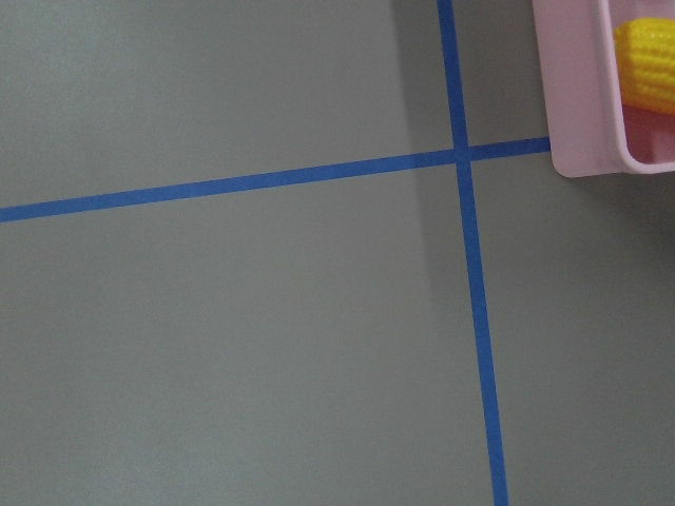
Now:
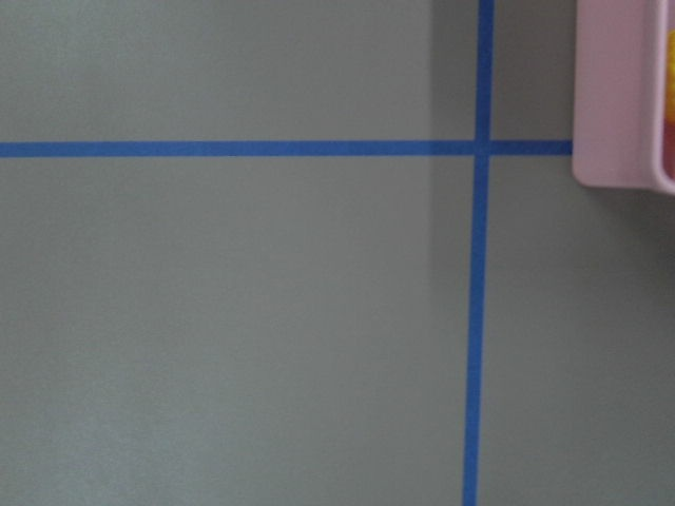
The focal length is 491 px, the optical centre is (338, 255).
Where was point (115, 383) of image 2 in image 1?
[139, 424]
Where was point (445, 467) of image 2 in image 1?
[469, 471]
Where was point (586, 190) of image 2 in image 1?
[570, 182]
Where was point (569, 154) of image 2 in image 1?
[547, 151]
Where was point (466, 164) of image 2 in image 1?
[449, 172]
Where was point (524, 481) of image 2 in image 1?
[550, 476]
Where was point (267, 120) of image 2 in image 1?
[254, 155]
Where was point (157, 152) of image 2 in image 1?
[155, 198]
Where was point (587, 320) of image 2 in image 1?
[590, 309]
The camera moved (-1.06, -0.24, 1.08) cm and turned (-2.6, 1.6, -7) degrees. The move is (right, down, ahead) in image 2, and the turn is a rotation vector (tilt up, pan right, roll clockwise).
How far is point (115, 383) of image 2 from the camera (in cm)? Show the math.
Match in image 1: (139, 424)
Lens distortion: small
Corrected for the turn = (139, 424) rotated by (2.6, -1.6, 7) degrees = (108, 375)
Shift in y = 375 - 383 = -8 px, too small to triangulate
Depth ≈ 34.0 cm
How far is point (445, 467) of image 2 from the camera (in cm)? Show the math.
Match in image 1: (469, 471)
Lens distortion: small
Corrected for the turn = (469, 471) rotated by (2.6, -1.6, 7) degrees = (427, 457)
Shift in x = 427 - 445 = -18 px
Pixels from centre = 427 - 338 = 89 px
Depth = (focal length · move right - pixels from centre · move ahead) / shift = (491 · (-1.06) - 89 · 1.08) / (-18) = (-520.46 - 96.12) / (-18) = -616.58 / (-18) = 34.3 cm
